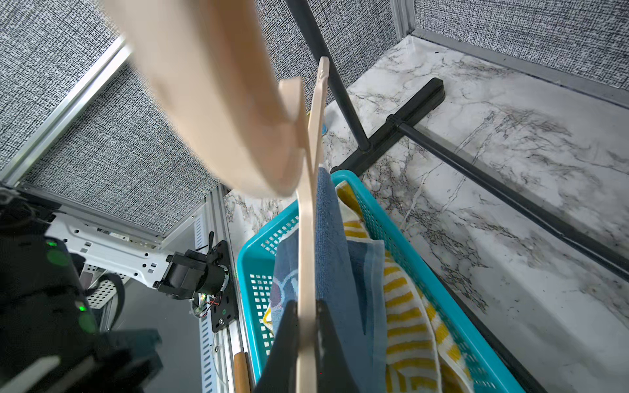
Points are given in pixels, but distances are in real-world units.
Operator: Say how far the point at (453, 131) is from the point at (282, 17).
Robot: As the crow flies, the point at (453, 131) to the point at (282, 17) is 46.0 centimetres.
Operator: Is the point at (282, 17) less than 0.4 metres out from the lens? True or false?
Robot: False.
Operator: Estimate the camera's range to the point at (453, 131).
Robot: In this image, the depth of the point at (453, 131) is roughly 42.1 centimetres.
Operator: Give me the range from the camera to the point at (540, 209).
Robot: Seen from the camera, the point at (540, 209) lies at a depth of 29.5 centimetres.
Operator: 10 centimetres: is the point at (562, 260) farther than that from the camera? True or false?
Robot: True.
